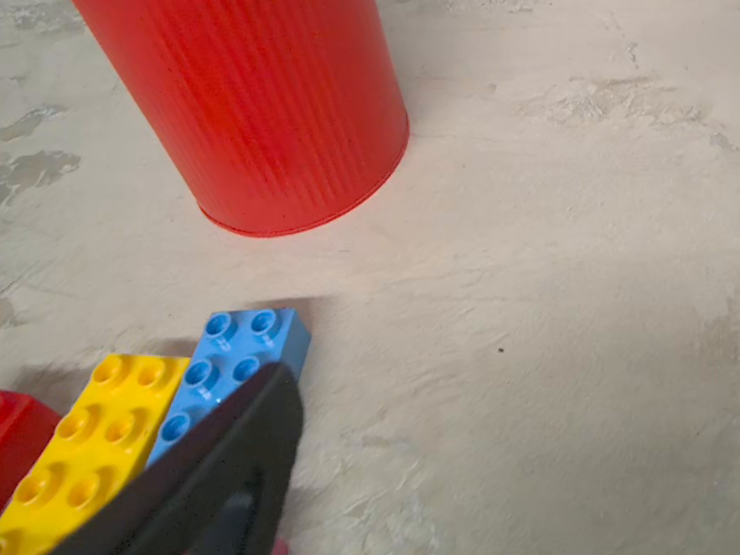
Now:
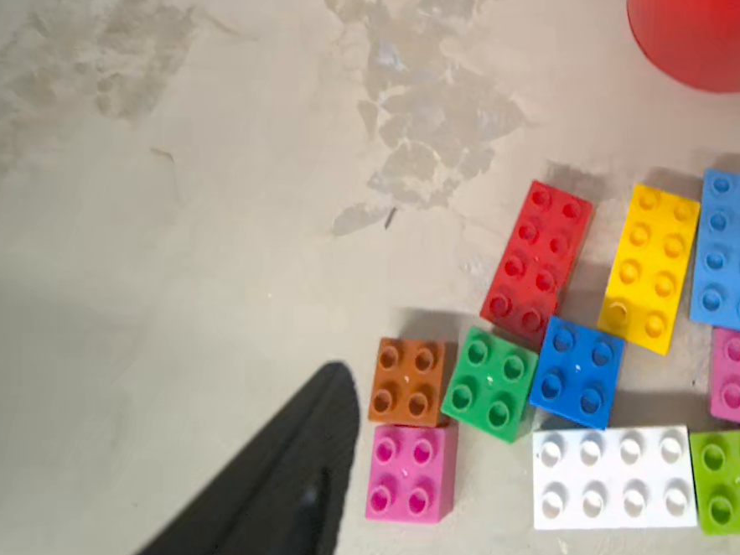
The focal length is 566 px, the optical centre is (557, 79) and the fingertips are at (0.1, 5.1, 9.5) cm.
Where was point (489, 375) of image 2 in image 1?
out of view
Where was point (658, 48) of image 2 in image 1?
[203, 196]
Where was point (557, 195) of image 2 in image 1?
out of view
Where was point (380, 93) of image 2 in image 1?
out of view
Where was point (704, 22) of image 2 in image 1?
[211, 136]
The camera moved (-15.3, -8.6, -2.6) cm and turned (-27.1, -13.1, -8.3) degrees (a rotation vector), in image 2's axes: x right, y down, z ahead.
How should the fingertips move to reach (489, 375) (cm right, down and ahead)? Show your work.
In image 1: out of view, so can't triangulate
Depth by eye ≈ 23.6 cm
Right of the camera ≈ -2.9 cm
Down from the camera ≈ 11.5 cm
Offset = (right, down, depth) - fingertips = (-2.9, 11.5, 23.6) - (0.1, 5.1, 9.5) = (-3.0, 6.4, 14.1) cm
Is that point where the fingertips would close? no
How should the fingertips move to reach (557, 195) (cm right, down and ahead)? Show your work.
In image 1: out of view, so can't triangulate
Depth by eye ≈ 27.8 cm
Right of the camera ≈ 0.0 cm
Down from the camera ≈ 5.3 cm
Offset = (right, down, depth) - fingertips = (0.0, 5.3, 27.8) - (0.1, 5.1, 9.5) = (-0.1, 0.2, 18.3) cm
Is that point where the fingertips would close? no
